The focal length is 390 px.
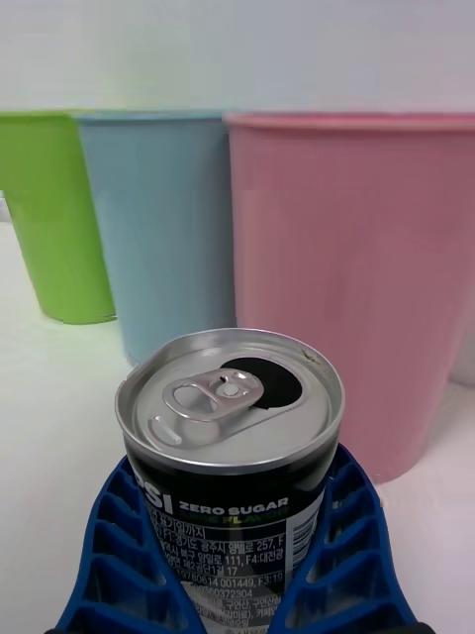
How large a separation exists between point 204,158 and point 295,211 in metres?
0.108

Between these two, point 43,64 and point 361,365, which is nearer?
point 361,365

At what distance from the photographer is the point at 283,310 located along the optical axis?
0.213 m

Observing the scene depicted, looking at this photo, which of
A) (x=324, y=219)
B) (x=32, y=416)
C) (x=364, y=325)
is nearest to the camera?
(x=324, y=219)

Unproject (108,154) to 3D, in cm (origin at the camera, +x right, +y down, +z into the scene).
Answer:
(-8.6, -11.5, 26.7)

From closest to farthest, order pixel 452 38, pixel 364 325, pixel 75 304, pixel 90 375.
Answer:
pixel 364 325, pixel 452 38, pixel 90 375, pixel 75 304

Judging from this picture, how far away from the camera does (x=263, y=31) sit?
0.342 m

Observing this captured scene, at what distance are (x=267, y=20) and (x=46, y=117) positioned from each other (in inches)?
8.39

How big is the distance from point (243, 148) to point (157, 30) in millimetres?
325

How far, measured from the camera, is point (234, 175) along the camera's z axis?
0.704 ft

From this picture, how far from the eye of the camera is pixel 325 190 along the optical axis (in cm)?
16.9

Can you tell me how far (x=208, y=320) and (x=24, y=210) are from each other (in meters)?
0.234

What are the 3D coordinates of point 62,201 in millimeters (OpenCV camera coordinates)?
(-168, -117, 381)

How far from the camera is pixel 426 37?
0.273 meters

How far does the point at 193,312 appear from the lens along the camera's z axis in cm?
31.9

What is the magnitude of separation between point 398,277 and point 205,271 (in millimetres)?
155

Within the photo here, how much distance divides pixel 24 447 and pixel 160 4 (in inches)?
17.41

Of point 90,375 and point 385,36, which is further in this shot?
point 90,375

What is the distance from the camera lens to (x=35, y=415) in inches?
12.86

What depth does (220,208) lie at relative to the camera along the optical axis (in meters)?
0.279

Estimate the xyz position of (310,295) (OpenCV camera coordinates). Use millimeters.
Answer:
(39, -12, 200)

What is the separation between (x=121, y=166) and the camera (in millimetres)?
267

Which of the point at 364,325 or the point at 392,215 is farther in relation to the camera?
the point at 364,325
